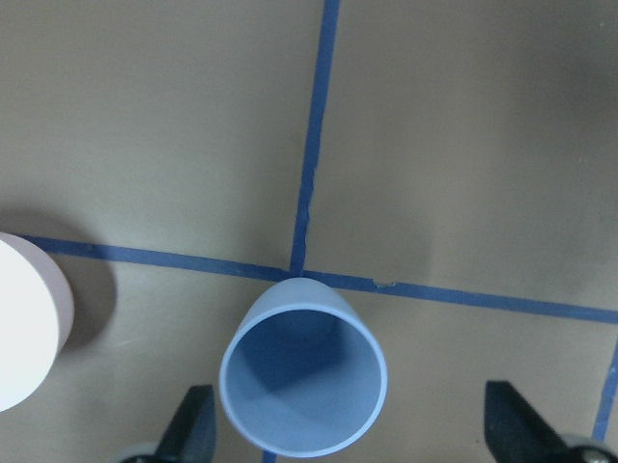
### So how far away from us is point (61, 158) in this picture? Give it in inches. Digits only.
11.4

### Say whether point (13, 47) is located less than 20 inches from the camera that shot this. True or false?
true

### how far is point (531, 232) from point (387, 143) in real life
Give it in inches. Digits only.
4.6

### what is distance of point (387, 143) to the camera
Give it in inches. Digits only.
11.6

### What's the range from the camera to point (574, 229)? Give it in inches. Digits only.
12.1

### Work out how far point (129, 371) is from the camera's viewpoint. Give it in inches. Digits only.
12.3

